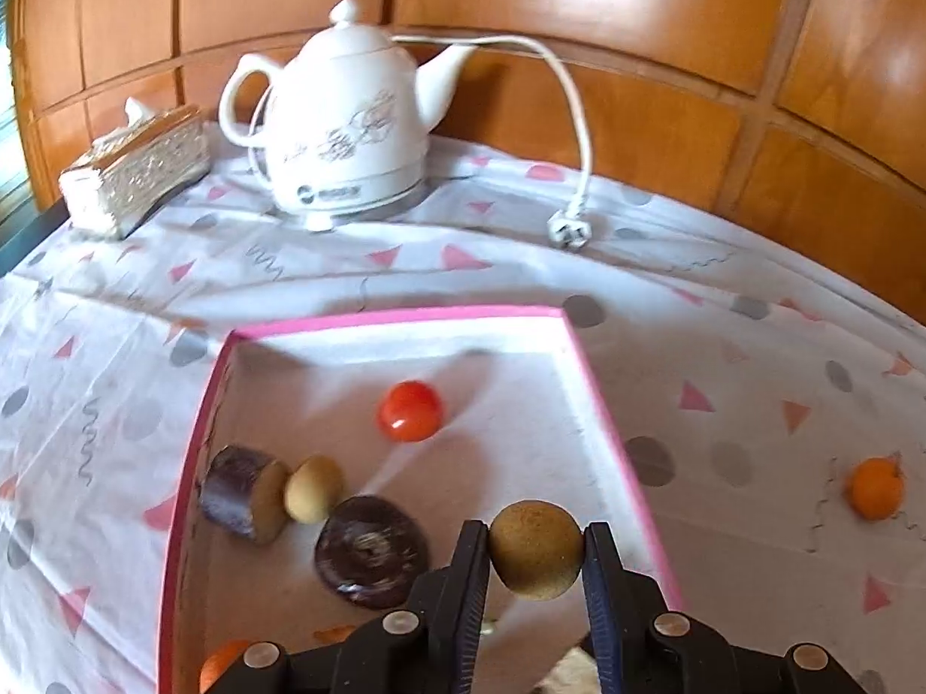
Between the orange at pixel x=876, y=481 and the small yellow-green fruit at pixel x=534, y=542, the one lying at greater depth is the orange.
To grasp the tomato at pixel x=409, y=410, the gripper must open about 2.9 centimeters.
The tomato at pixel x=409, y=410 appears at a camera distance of 19.5 centimeters.
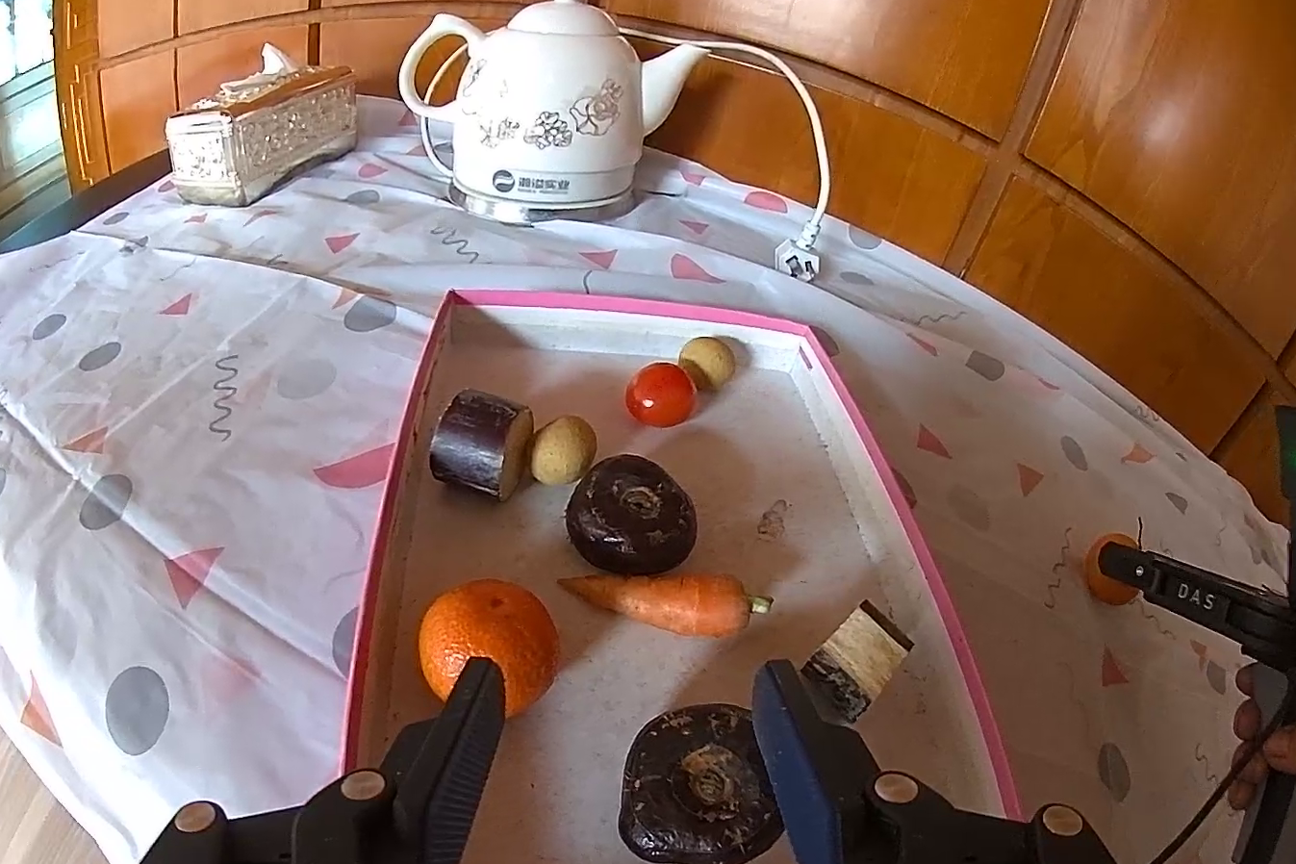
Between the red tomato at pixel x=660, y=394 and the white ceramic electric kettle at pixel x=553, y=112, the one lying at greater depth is the white ceramic electric kettle.
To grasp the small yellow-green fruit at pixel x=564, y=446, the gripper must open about 2.3 centimeters.
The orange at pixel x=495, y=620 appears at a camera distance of 14.2 centimeters.
